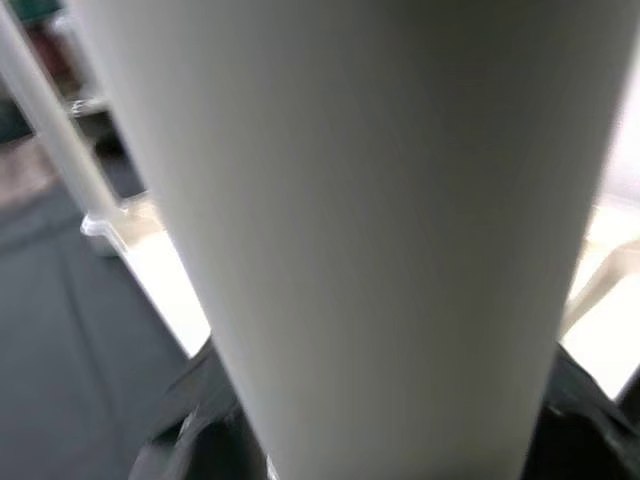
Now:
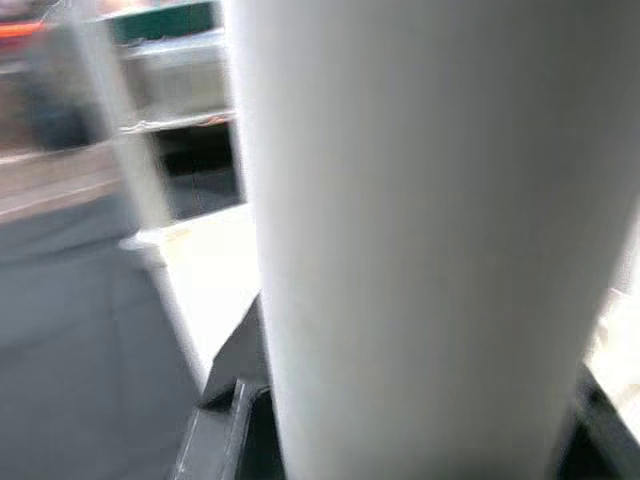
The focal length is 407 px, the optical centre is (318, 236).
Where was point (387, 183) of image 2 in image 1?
out of view
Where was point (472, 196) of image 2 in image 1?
out of view
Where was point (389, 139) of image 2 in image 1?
out of view
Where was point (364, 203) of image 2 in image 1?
out of view
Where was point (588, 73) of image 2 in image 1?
out of view
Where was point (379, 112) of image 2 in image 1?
out of view
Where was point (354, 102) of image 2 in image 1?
out of view
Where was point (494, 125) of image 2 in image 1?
out of view
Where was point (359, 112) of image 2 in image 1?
out of view
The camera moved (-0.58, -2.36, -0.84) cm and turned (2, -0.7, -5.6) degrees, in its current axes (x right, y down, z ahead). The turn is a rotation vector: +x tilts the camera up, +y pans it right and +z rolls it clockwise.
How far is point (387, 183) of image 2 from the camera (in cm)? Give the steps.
Match in image 1: out of view, so can't triangulate
Depth ≈ 3.9 cm
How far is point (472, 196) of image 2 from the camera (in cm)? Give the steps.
Match in image 1: out of view, so can't triangulate
Depth ≈ 3.8 cm
